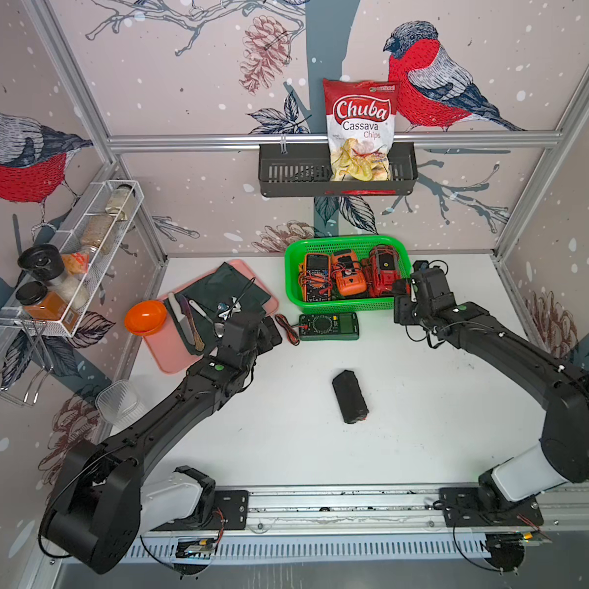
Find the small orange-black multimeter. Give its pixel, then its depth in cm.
(315, 270), 105.9 cm
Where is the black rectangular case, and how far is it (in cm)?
(353, 406), 87.0 cm
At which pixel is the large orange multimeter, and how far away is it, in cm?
(350, 278), 104.5 cm
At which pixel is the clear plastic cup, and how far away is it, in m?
(113, 402), 0.935 m
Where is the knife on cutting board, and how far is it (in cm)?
(180, 306), 108.5 cm
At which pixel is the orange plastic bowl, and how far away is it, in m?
(146, 317), 1.031 m
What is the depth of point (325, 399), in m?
0.903
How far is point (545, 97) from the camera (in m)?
0.890
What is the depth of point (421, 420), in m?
0.873
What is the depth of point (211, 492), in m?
0.663
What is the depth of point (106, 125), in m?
0.917
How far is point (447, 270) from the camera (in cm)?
75.5
